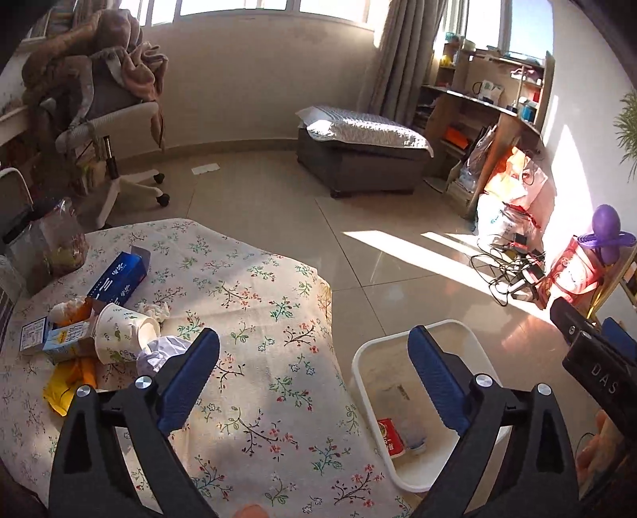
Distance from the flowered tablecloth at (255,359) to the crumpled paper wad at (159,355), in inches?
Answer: 4.6 in.
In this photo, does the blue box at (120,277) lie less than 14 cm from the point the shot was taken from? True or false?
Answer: False.
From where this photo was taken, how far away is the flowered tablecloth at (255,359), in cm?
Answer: 26.6 cm.
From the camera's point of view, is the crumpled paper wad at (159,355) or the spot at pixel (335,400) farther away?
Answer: The spot at pixel (335,400).
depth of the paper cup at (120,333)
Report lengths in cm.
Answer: 21.3 cm.
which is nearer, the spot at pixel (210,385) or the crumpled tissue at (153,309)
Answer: The spot at pixel (210,385).
